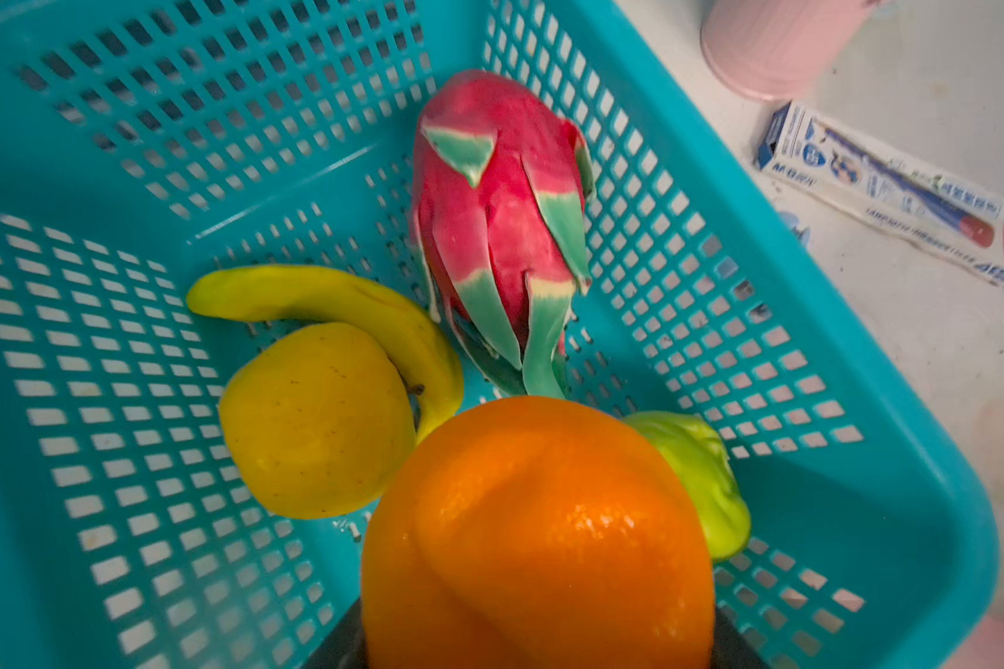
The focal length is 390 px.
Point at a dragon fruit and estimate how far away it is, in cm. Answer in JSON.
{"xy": [502, 190], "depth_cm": 15.2}
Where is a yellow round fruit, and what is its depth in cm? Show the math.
Location: (315, 407)
Edges: (280, 340), (359, 507)
Apparent span = sqrt((359 - 280)^2 + (507 - 340)^2) = 185 px
Actual span: about 7.0 cm
Distance = focal length * actual span / apparent span = 390 * 7.0 / 185 = 14.8 cm
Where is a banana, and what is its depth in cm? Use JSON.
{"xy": [264, 292], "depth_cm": 19.9}
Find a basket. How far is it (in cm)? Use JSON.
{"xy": [202, 104], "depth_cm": 19.1}
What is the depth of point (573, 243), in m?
0.17
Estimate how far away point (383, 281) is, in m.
0.23
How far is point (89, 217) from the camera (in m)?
0.18
